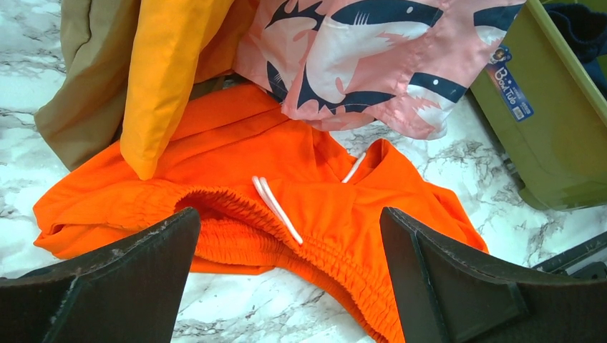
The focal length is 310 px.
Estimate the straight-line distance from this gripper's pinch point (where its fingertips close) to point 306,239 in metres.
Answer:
0.17

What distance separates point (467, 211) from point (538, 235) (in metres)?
0.15

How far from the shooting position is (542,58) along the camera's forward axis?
1.365ft

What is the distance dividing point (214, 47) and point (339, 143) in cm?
19.6

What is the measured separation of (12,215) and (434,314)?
1.149 ft

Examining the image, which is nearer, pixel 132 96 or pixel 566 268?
pixel 132 96

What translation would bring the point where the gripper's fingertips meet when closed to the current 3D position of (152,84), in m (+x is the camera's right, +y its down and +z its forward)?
(-0.089, -0.076, 0.043)

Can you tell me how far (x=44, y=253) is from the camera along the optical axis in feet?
0.89

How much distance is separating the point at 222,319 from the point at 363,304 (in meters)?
0.14

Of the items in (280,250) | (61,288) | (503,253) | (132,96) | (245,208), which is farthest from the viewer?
(503,253)

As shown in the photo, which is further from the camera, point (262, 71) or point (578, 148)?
point (578, 148)

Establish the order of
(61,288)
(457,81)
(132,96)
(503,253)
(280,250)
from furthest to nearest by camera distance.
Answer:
(503,253), (280,250), (457,81), (132,96), (61,288)

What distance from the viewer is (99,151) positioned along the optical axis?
294 mm

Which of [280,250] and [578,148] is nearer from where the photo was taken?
[280,250]

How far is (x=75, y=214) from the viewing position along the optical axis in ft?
0.81

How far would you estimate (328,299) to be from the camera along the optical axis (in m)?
0.34

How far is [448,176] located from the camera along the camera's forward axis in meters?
0.47

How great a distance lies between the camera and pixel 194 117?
1.058 ft

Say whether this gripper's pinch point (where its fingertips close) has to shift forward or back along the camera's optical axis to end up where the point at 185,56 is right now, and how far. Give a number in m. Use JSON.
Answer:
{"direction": "forward", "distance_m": 0.037}

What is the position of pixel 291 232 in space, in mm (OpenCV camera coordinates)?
(-14, 56, 301)

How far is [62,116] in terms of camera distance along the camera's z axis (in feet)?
0.78

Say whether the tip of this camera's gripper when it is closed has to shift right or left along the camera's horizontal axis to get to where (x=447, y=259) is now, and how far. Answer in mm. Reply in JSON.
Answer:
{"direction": "right", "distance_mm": 46}

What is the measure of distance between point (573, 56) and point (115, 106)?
0.53 meters

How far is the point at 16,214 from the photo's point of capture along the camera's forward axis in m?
0.27

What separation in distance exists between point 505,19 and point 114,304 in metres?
0.27

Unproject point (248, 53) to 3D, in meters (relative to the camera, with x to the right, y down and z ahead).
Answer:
(-0.065, -0.134, 0.341)

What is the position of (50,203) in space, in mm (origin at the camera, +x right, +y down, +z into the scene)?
(-224, 25, 267)
